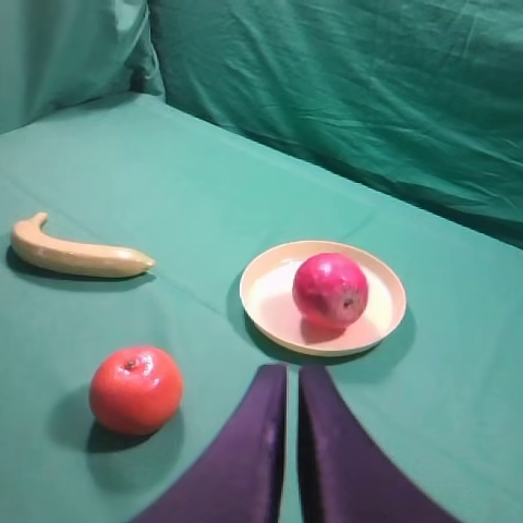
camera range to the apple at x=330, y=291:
52.7 centimetres.
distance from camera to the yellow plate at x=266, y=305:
59.9 centimetres.
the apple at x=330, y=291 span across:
7.6 centimetres.
